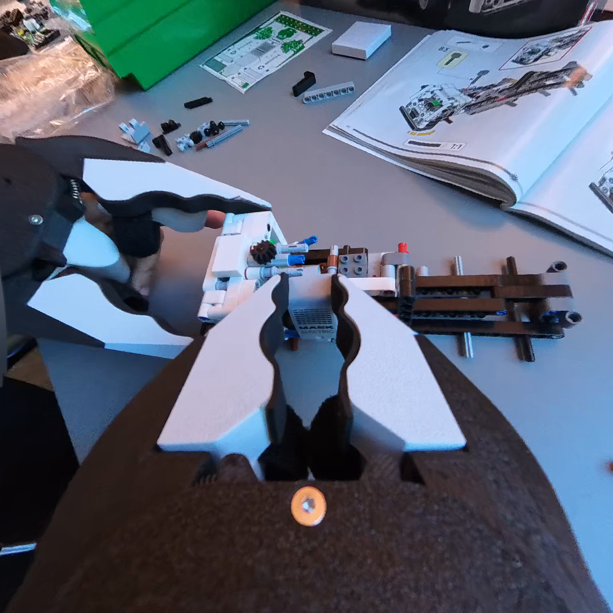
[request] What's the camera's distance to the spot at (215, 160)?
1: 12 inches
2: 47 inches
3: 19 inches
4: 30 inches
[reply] 1
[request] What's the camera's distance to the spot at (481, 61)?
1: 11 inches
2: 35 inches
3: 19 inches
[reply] 1
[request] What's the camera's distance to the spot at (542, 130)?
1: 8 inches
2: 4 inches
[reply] 1
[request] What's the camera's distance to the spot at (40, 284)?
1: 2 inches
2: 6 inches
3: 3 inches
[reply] 2
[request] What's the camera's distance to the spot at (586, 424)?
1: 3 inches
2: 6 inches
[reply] 2
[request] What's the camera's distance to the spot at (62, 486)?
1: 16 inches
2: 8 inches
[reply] 2
